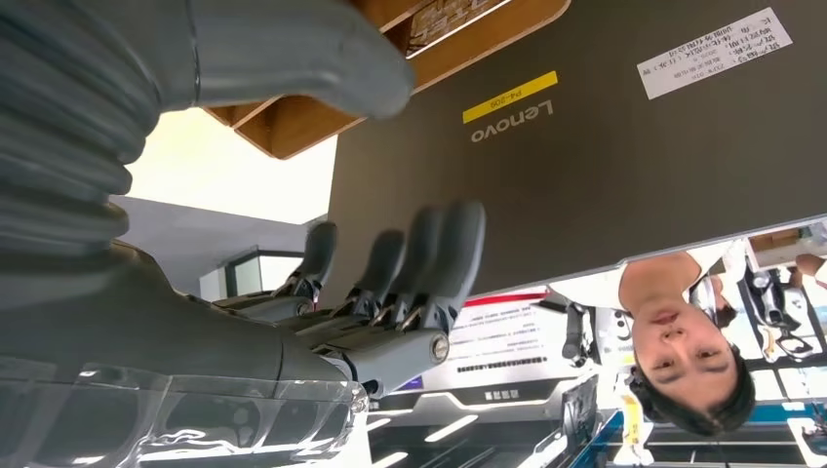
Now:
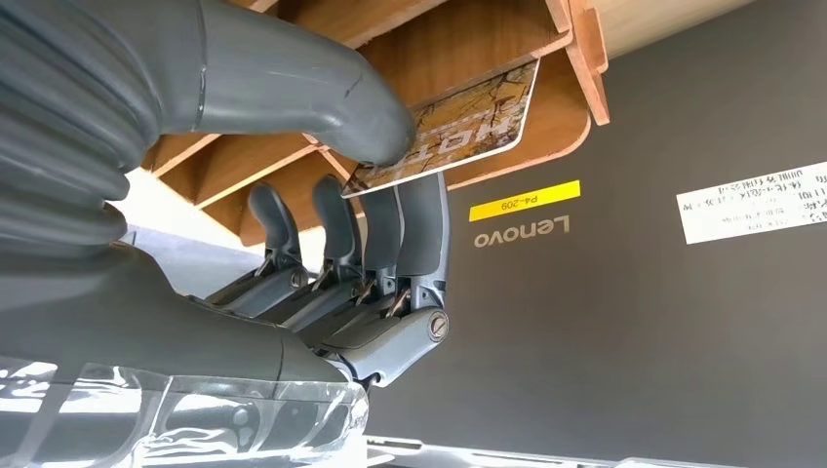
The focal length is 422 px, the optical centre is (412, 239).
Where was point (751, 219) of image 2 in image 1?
[695, 71]
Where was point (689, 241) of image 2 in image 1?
[649, 97]
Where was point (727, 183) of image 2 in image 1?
[675, 48]
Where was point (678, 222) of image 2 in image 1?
[640, 85]
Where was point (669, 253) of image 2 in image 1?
[636, 114]
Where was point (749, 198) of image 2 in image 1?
[693, 55]
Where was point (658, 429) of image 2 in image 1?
[641, 235]
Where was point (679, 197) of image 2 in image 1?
[639, 66]
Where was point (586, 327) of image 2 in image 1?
[577, 180]
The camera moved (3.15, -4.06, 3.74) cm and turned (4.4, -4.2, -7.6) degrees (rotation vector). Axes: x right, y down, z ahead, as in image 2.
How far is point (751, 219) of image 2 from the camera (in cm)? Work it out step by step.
In image 1: (695, 71)
Lens distortion: small
Corrected for the turn = (695, 71) rotated by (-4.4, 4.2, 7.6) degrees = (753, 141)
Parallax in y = 141 - 219 = -78 px
Pixels from centre = 141 - 239 = -98 px
Depth = (focal length · move down - pixels from centre · move ahead) / parallax = (422 · (-4.06) - (-98) · 3.74) / (-78) = (-1713.32 - (-366.52)) / (-78) = -1346.8 / (-78) = 17.3 cm
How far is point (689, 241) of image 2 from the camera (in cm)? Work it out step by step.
In image 1: (649, 97)
Lens distortion: small
Corrected for the turn = (649, 97) rotated by (-4.4, 4.2, 7.6) degrees = (701, 162)
Parallax in y = 162 - 241 = -79 px
Pixels from centre = 162 - 239 = -77 px
Depth = (focal length · move down - pixels from centre · move ahead) / parallax = (422 · (-4.06) - (-77) · 3.74) / (-79) = (-1713.32 - (-287.98)) / (-79) = -1425.34 / (-79) = 18.0 cm
